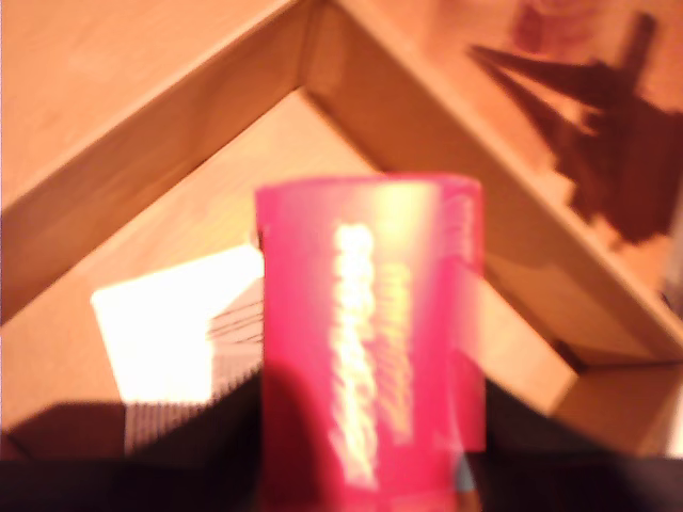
As seen in the photo, which lies farther from the camera: the box near 311,64 or the carton near 368,341? -> The box.
As seen in the photo, which lies farther from the camera: the spot at 371,86 or the spot at 335,370? -> The spot at 371,86.
As seen in the photo, which lies farther from the camera: the spot at 531,309 or the spot at 109,166? -> The spot at 531,309.
As seen in the photo, which lies farther from the camera: the spot at 9,404 or the spot at 511,260? -> The spot at 511,260.
How far away from the viewer does the spot at 300,51 sit? -> 204 millimeters.
Tell me how far it is between the carton near 368,341 and the box near 311,64. -> 170 millimeters.
Estimate the real-world distance between the spot at 371,86 and the spot at 335,370. -> 152 millimeters.
